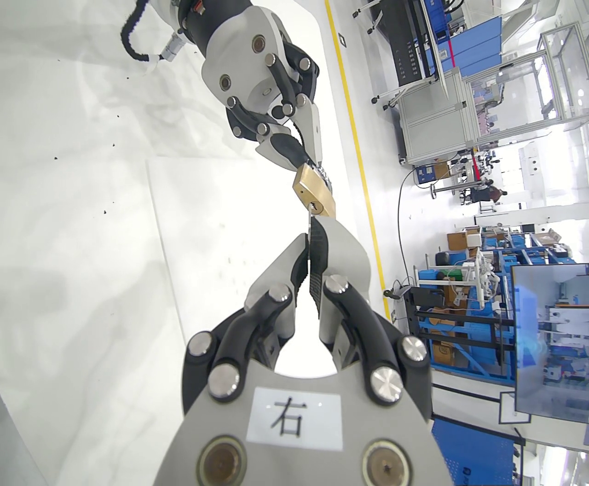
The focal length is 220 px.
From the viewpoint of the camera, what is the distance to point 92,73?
0.22 metres

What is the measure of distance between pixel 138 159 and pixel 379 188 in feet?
7.25

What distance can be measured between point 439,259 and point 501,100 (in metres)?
2.11

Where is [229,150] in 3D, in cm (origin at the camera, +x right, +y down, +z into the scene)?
(-9.5, -11.9, 32.3)

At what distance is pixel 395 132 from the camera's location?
259.3cm

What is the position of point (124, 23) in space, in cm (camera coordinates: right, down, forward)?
(-20.9, -25.3, 23.8)

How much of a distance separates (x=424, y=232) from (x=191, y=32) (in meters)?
3.40

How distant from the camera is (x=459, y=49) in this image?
13.293 feet

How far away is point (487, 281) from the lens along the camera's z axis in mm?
2127

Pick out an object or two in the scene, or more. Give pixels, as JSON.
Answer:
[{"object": "key", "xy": [309, 220]}, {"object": "padlock", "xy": [314, 193]}]

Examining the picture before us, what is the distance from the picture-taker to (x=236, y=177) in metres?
0.33

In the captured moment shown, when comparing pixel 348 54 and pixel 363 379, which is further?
pixel 348 54

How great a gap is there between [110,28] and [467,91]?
2.91 metres

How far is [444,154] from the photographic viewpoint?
235.8 cm

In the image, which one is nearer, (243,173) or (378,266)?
(243,173)

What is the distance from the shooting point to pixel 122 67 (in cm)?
23.7

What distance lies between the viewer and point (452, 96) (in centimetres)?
214.8
